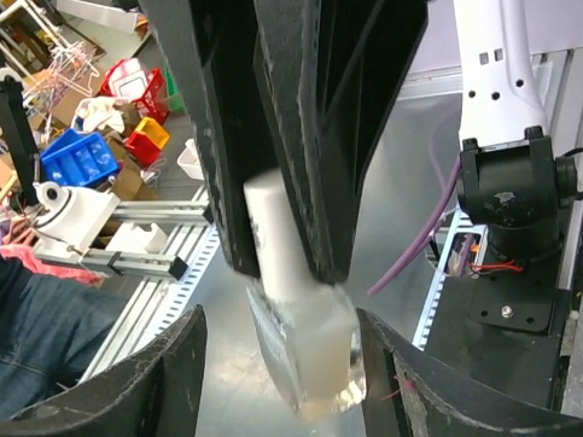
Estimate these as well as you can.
Input: How wide is the white cap seen at [286, 279] where the fingers would close on it in m?
Output: 0.011 meters
Input: What distance separates the white cap seen at [286, 279] from the camera in m?
Output: 0.113 meters
Input: Okay, and how long is the white cap seen at [286, 279] in m?
Output: 0.031 meters
